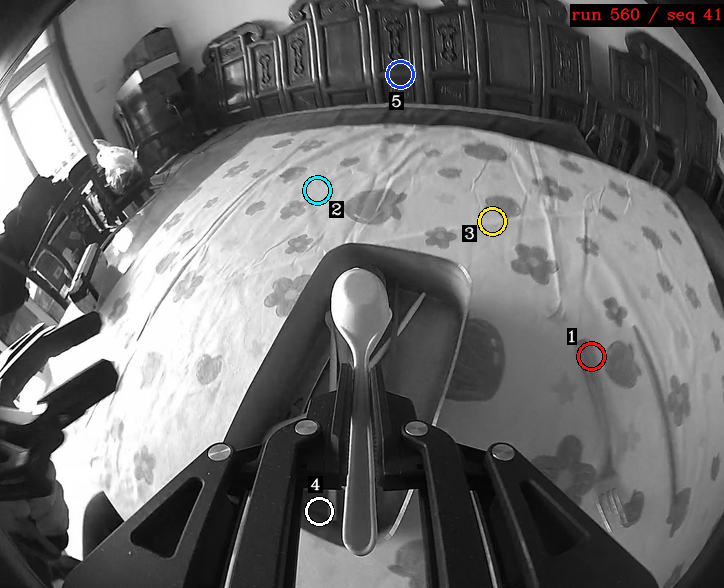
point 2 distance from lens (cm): 39
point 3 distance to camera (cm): 29
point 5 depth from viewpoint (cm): 85
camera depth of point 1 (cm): 18
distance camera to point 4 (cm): 16
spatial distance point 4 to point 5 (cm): 131
